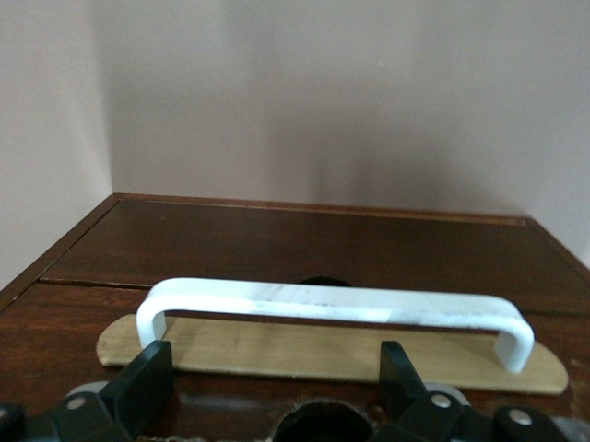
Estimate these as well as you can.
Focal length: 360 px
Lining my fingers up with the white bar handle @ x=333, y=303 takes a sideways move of 1.0 in right.
